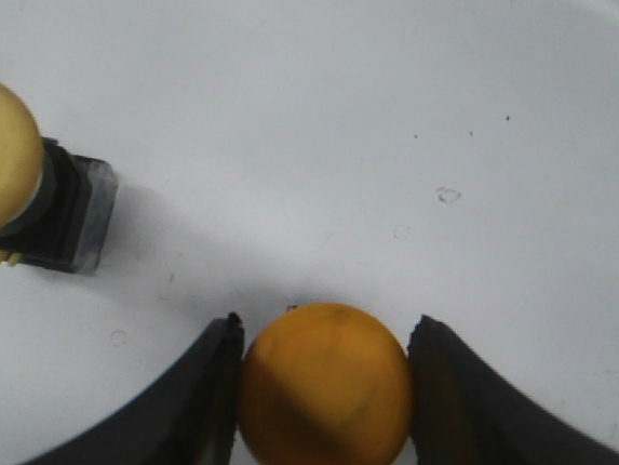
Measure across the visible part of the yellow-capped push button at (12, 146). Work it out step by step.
Actual size: about 2.7 cm
Edge pixels: (12, 92), (12, 220)
Size in the image = 220 - 92 = 128 px
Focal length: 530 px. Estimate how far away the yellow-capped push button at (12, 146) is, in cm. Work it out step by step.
Depth = focal length * actual size / size in the image = 530 * 2.7 / 128 = 11.2 cm
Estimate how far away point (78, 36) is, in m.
0.193
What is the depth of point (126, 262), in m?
0.183
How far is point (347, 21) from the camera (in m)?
0.209
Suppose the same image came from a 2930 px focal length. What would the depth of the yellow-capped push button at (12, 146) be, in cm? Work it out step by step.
Depth = focal length * actual size / size in the image = 2930 * 2.7 / 128 = 61.8 cm
